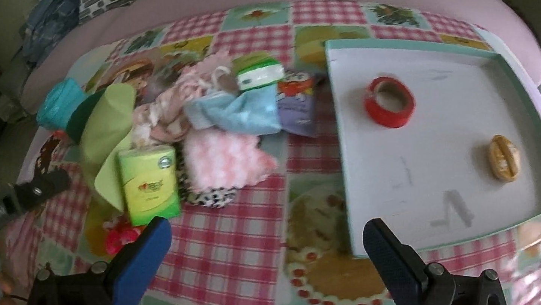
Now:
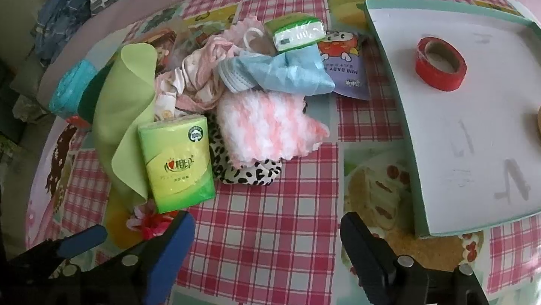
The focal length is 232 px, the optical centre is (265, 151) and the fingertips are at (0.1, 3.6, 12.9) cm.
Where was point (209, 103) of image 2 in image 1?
[178, 136]
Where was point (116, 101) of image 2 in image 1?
[100, 130]
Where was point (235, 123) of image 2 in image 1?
[196, 156]
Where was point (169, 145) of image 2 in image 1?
[142, 171]
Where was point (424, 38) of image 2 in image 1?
[377, 78]
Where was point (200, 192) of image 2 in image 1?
[167, 210]
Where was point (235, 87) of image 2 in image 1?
[198, 125]
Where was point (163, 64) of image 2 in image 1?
[141, 94]
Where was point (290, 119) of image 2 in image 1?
[243, 153]
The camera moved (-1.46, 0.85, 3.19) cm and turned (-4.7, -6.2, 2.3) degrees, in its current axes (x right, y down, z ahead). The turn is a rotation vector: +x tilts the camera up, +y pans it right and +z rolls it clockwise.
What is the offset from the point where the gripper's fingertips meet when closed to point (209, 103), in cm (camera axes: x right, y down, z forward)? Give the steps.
Match in image 1: (178, 136)
Lens distortion: small
With the camera's turn undone = (178, 136) rotated by (4.7, 6.2, -2.3) degrees = (204, 121)
Parallax in y = 121 - 103 = 18 px
Pixels from centre = 121 - 151 = -30 px
Depth = (focal length · move down - pixels from centre · move ahead) / parallax = (232 · 0.85 - (-30) · 3.19) / 18 = (197.2 - (-95.7)) / 18 = 292.9 / 18 = 16.3 cm
Right of the camera ≈ -4.1 cm
Down from the camera ≈ -3.5 cm
Offset = (right, down, depth) - fingertips = (-4.1, -3.5, 16.3) - (0.1, 3.6, 12.9) = (-4.2, -7.1, 3.4) cm
If I closed now, would that point be between the fingertips? no
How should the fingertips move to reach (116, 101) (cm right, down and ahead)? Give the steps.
Match in image 1: (100, 130)
Lens distortion: too large to triangulate
Depth ≈ 13.1 cm
Right of the camera ≈ -10.1 cm
Down from the camera ≈ -3.4 cm
Offset = (right, down, depth) - fingertips = (-10.1, -3.4, 13.1) - (0.1, 3.6, 12.9) = (-10.2, -7.0, 0.2) cm
If I closed now, would that point be between the fingertips? no
